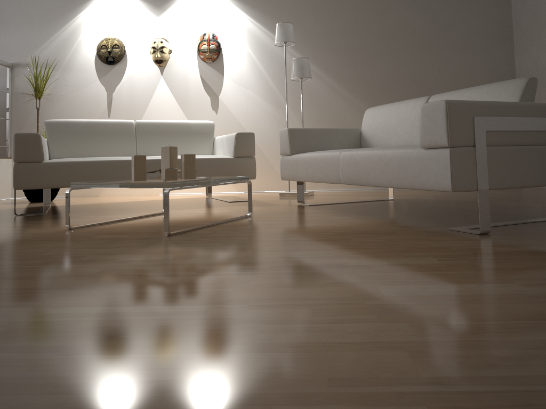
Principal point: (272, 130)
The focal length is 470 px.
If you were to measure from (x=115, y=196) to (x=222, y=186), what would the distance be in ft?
3.79

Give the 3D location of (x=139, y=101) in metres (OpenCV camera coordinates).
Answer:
(-1.46, -0.31, 5.11)

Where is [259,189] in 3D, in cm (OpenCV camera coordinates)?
(-15, 64, 500)

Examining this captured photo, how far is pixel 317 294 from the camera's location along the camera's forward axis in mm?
1174

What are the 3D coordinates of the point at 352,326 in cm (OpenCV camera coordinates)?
(16, 40, 95)

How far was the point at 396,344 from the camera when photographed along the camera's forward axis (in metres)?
0.85

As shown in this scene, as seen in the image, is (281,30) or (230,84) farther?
(230,84)

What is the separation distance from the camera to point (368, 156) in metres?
2.48

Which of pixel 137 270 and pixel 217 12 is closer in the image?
pixel 137 270

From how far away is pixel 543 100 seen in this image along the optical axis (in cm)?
446

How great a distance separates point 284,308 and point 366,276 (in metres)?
0.36

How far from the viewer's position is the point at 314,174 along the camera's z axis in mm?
3038

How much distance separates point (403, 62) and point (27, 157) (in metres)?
3.71

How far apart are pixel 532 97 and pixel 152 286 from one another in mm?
2081

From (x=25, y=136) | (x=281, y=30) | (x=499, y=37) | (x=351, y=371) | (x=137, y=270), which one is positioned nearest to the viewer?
(x=351, y=371)

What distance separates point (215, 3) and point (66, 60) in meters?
1.77

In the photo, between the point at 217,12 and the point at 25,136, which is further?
the point at 217,12

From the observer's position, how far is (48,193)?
4.05 metres

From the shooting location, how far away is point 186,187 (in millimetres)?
2316

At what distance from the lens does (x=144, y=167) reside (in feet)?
8.21

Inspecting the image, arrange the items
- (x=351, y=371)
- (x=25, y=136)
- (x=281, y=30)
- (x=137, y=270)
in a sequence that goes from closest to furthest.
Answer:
(x=351, y=371), (x=137, y=270), (x=25, y=136), (x=281, y=30)

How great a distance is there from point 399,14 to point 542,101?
5.47 feet

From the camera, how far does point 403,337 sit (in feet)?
2.89
